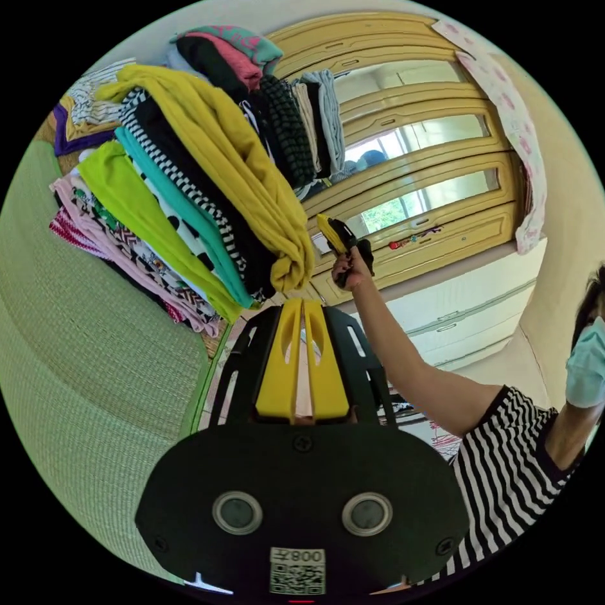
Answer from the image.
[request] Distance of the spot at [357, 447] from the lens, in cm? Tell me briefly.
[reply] Somewhere near 4.4 centimetres.
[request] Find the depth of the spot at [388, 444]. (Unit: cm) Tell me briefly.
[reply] Around 4.4 centimetres.
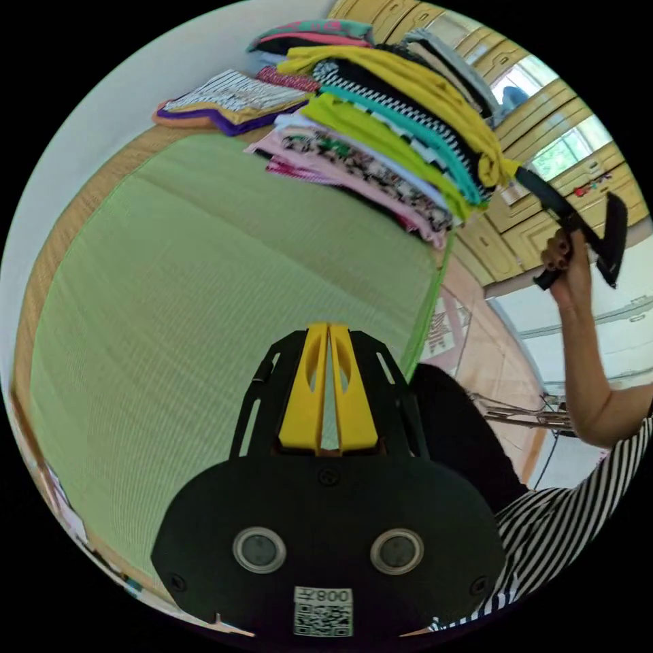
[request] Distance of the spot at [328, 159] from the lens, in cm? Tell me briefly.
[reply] Somewhere near 35.8 centimetres.
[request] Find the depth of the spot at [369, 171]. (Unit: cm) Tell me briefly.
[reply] Around 35.3 centimetres.
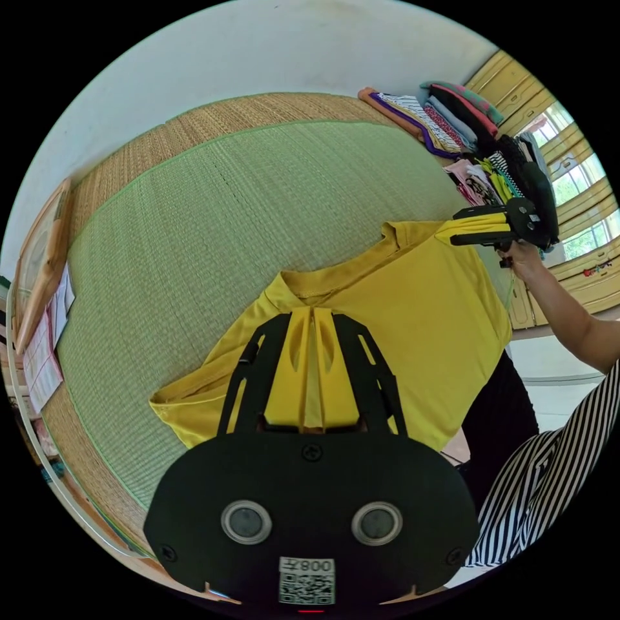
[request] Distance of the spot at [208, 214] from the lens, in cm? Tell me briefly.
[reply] Somewhere near 23.4 centimetres.
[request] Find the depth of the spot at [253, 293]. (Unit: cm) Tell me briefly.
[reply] Around 23.4 centimetres.
